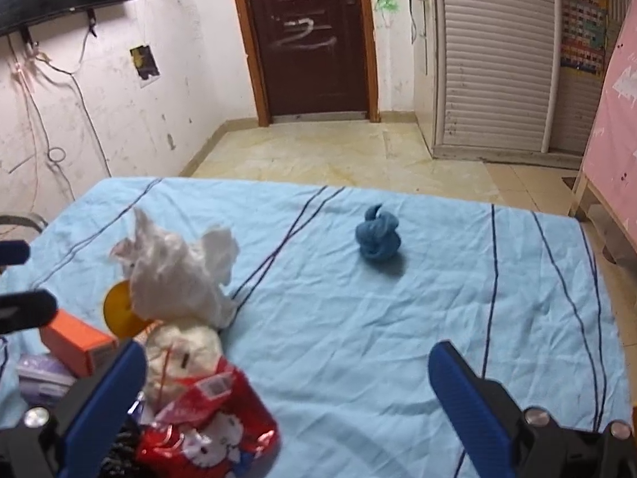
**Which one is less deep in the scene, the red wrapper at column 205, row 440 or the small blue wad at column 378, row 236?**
The red wrapper

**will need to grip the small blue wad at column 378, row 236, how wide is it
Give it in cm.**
3.1 cm

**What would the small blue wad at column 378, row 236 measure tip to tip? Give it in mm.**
43 mm

